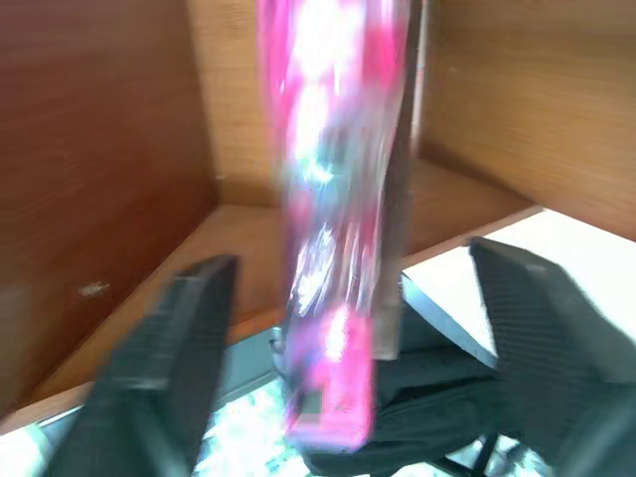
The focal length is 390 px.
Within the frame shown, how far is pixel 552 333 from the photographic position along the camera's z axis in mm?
69

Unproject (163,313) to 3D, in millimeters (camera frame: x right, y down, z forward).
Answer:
(-28, 13, 72)

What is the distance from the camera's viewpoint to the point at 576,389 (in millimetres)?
64

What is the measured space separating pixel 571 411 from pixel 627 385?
1.1 centimetres

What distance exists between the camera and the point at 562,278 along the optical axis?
0.075 metres

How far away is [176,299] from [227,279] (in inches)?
0.86

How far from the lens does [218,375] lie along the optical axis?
89 millimetres

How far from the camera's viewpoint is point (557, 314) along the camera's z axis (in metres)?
0.068

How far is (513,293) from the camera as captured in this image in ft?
0.271

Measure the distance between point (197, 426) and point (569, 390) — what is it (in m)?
0.066

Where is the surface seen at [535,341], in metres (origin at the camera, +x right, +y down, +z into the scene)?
(0.041, 0.019, 0.074)

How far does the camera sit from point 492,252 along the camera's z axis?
95 millimetres

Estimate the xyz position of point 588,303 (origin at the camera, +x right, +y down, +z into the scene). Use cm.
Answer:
(4.8, 1.1, 6.9)

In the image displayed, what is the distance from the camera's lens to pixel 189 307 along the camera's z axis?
0.239ft

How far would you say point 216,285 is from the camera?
0.086m

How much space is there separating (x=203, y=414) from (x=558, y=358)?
0.066 m

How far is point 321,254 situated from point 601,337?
56 millimetres
